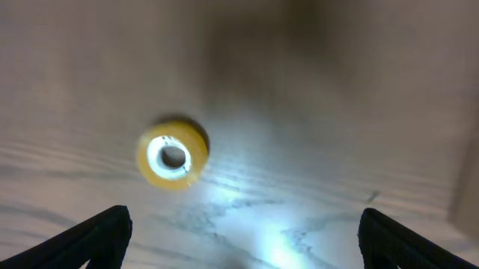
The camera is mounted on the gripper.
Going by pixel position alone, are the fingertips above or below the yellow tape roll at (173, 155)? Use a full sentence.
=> The fingertips appear below the yellow tape roll at (173, 155) in the photo.
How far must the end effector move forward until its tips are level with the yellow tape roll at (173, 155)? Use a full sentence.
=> The forward offset of the yellow tape roll at (173, 155) from the gripper's fingertips along the gripper's pointing direction is 115 mm.
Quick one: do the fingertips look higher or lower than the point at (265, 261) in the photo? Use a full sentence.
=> In the photo, the fingertips appear higher than the point at (265, 261).
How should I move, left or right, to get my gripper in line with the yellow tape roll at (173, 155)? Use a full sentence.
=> The yellow tape roll at (173, 155) lies to the gripper's left.
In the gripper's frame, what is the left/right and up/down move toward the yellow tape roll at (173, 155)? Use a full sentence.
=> To line the gripper up with the yellow tape roll at (173, 155) in its own frame, it should move 60 mm to the left and 39 mm down.
